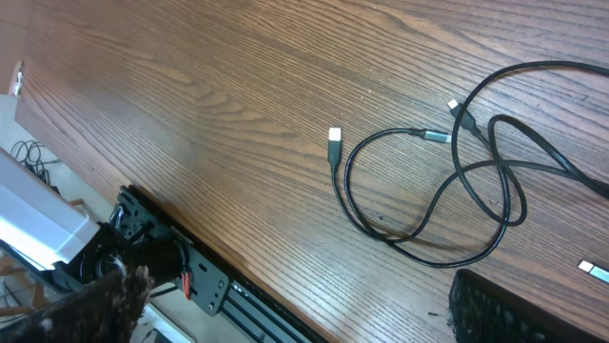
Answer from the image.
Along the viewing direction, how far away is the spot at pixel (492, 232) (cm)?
29.0
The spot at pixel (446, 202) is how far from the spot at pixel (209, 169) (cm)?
30.5
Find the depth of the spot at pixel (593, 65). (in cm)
25.2
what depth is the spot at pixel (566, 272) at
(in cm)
26.8
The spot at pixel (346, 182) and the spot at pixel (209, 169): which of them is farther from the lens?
spot at pixel (209, 169)
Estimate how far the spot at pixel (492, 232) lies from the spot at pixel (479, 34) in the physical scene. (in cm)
18.6
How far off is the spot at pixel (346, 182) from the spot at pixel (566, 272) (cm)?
21.2
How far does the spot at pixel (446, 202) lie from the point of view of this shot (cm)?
30.6
